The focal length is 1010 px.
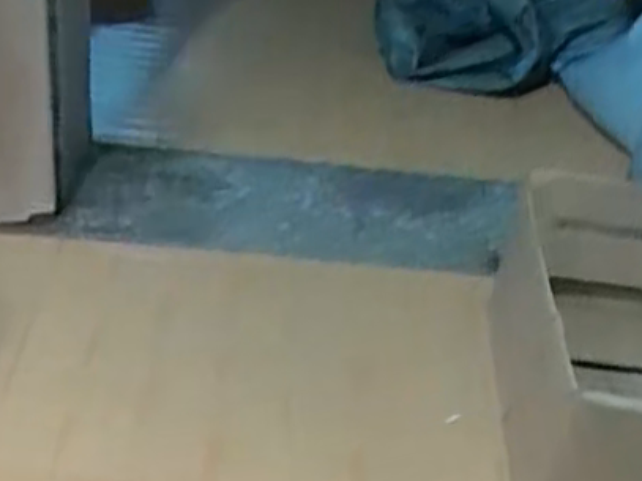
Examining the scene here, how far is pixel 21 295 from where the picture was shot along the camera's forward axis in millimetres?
1439

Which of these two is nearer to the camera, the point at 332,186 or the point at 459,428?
the point at 459,428

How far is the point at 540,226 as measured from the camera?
120.7 cm

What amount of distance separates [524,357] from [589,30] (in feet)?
2.896

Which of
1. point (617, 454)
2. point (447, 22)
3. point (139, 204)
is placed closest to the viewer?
point (617, 454)

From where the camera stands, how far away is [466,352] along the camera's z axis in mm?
1230

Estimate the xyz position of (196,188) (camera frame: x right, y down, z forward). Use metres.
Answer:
(-0.183, -0.077, 1.478)

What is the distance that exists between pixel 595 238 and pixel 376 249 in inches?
16.77

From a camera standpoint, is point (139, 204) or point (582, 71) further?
point (582, 71)

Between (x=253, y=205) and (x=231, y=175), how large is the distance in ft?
0.198

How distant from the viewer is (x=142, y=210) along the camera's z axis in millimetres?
1452

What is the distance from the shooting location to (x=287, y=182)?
1.508 metres

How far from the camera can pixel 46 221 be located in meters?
1.372

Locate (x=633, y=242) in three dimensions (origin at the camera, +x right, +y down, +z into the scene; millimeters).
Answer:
(393, 2, 1264)

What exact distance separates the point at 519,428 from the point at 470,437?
0.194 ft

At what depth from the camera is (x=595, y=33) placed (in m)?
1.839

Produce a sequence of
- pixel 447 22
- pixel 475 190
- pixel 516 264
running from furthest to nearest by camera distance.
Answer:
1. pixel 447 22
2. pixel 475 190
3. pixel 516 264

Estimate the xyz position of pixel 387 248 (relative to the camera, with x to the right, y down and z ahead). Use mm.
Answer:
(105, 12, 1598)

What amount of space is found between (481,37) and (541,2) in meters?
0.124

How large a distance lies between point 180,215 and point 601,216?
60.3 cm

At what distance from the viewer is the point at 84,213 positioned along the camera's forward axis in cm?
138.4

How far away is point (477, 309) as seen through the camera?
129.3 centimetres

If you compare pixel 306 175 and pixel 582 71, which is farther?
pixel 582 71
